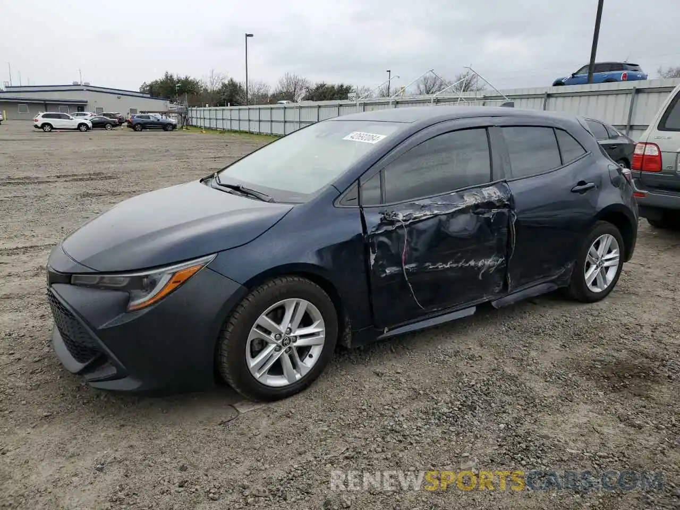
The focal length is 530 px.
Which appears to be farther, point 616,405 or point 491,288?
point 491,288

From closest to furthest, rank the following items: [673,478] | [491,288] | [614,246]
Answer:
[673,478] → [491,288] → [614,246]

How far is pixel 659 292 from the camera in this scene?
492cm

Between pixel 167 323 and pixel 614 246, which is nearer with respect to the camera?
pixel 167 323

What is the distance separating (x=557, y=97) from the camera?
55.5ft

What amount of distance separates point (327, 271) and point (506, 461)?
134cm

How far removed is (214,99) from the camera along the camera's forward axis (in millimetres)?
74438

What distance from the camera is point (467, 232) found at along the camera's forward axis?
356 cm

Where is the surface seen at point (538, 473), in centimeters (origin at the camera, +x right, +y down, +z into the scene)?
(92, 102, 246)

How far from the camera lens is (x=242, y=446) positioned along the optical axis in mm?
2648

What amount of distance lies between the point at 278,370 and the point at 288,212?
91cm

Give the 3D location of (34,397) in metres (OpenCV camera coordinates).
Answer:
(-1.76, 0.82, 3.05)

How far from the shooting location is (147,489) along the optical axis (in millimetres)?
2354

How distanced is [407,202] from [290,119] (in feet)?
104

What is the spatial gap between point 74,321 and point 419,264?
2.01 meters

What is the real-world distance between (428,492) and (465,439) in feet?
1.48

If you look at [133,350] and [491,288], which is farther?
[491,288]

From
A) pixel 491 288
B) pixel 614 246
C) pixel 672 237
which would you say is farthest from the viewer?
pixel 672 237

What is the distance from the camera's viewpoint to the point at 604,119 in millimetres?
15414

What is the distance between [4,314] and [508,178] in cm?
404

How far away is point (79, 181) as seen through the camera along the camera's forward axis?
12.1 m

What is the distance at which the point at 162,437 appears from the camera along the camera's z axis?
2734 mm

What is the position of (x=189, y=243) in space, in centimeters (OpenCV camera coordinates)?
(-79, -6, 276)
